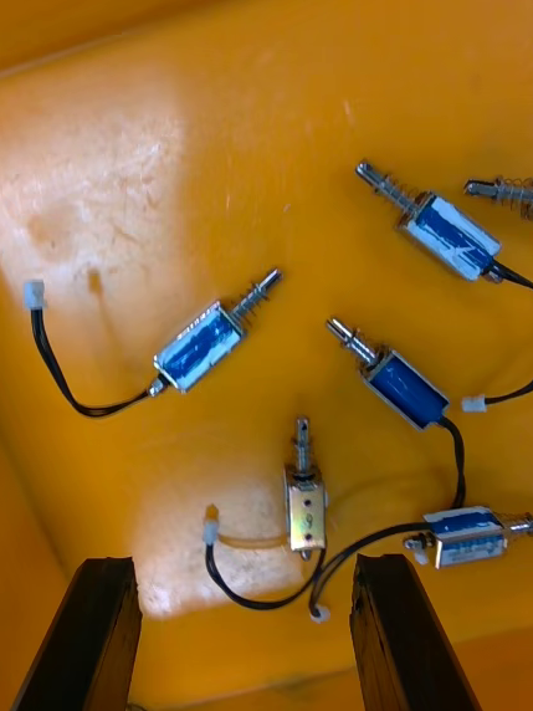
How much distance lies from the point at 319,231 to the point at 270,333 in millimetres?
40

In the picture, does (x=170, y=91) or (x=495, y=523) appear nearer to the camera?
(x=170, y=91)

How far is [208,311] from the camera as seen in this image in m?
0.163

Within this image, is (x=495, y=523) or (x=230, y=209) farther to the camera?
(x=495, y=523)

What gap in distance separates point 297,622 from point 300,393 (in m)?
0.107

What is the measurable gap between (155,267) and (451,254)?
10.0 cm

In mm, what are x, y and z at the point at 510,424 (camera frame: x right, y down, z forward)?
(94, 27, 192)

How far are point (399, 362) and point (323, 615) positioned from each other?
119 mm

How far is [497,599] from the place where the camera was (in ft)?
0.711

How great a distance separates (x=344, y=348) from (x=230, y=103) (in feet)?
0.303

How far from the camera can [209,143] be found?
0.159m

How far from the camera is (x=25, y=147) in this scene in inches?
6.17

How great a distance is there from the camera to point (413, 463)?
196 millimetres

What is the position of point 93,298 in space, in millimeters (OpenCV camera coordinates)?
(-62, -20, 172)

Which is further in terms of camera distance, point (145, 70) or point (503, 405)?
point (503, 405)

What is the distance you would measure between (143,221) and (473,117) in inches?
4.56

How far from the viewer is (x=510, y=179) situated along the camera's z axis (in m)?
0.165

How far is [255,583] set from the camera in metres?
0.210

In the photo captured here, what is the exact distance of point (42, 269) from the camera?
0.552 ft

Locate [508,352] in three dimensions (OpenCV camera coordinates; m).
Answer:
(0.090, -0.001, 0.184)

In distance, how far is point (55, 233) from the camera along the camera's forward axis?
0.165 meters
